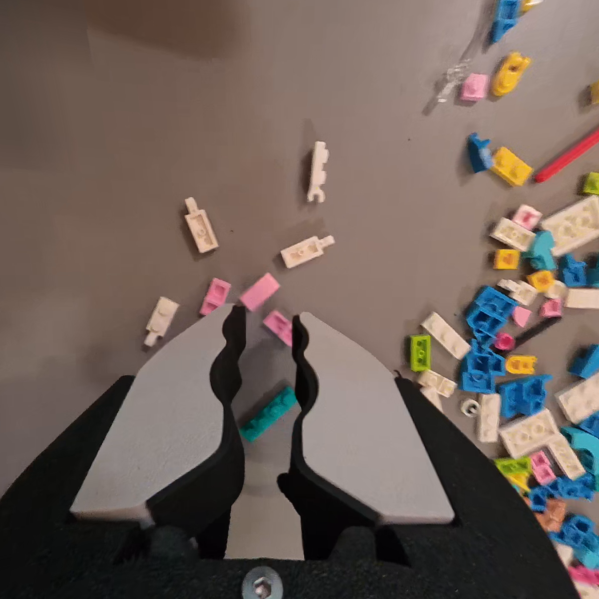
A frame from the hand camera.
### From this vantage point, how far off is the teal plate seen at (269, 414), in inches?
Around 6.3 in.

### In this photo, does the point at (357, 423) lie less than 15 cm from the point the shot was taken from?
yes

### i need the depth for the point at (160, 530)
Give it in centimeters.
5.3 cm.

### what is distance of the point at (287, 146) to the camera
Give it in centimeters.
Depth: 15.7 cm.

